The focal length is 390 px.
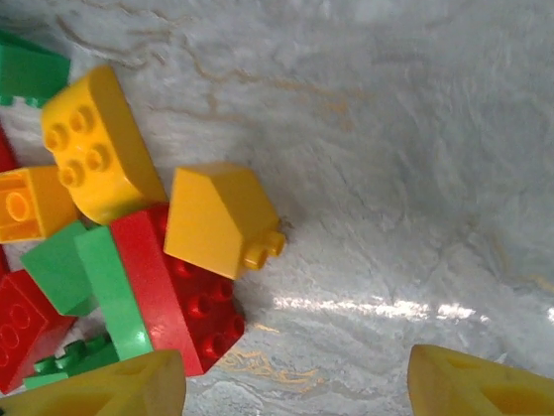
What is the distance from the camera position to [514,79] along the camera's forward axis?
11.5 cm

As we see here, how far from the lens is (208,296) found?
14.7 centimetres

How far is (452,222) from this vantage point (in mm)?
128

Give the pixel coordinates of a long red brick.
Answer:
[187, 299]

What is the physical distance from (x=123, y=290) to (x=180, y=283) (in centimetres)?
2.4

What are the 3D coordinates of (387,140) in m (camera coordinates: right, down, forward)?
(0.038, -0.023, 0.132)

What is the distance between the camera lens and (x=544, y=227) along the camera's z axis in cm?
11.8

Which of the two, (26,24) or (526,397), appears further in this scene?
(26,24)

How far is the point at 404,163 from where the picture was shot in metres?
0.131

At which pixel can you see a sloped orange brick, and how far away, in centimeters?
(217,219), 12.6 centimeters

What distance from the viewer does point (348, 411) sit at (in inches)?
6.09

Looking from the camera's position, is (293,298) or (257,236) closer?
(257,236)

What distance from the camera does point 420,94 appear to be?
0.412ft

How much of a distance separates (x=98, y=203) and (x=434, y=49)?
14.0cm

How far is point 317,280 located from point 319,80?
0.074 meters

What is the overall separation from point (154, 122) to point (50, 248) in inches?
2.78

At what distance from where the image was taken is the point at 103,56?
17.2 centimetres

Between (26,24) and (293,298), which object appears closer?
(293,298)

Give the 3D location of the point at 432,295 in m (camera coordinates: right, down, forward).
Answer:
(0.055, 0.031, 0.134)
